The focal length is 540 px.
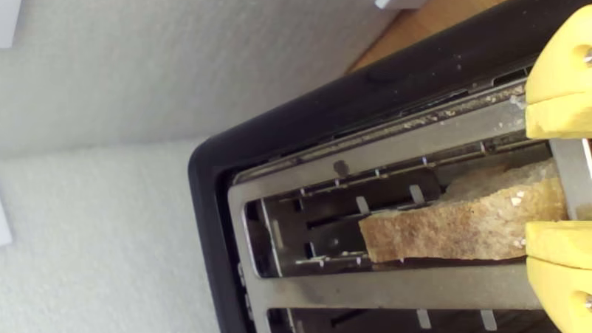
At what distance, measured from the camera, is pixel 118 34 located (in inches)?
13.44

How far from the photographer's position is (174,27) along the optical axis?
36.3cm

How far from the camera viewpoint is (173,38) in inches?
14.60

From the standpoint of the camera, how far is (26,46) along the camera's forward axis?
0.31 metres

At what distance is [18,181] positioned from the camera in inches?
15.15

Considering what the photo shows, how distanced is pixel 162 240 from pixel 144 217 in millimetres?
23

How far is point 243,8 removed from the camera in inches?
15.09

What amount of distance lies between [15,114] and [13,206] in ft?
0.23

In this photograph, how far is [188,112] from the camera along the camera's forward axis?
45.7 cm

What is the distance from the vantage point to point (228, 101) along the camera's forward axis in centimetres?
47.2

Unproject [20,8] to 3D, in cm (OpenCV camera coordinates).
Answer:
(-14.7, -8.5, 28.6)

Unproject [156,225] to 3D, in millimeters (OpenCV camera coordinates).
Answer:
(-113, 48, 438)

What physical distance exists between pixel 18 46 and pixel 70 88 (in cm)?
5.6

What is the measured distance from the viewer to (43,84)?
342 millimetres

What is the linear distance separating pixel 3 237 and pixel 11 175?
1.95 inches

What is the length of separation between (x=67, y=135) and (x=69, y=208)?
5.5 cm

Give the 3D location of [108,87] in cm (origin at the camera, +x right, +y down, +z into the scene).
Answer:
(-13.1, -5.6, 37.8)
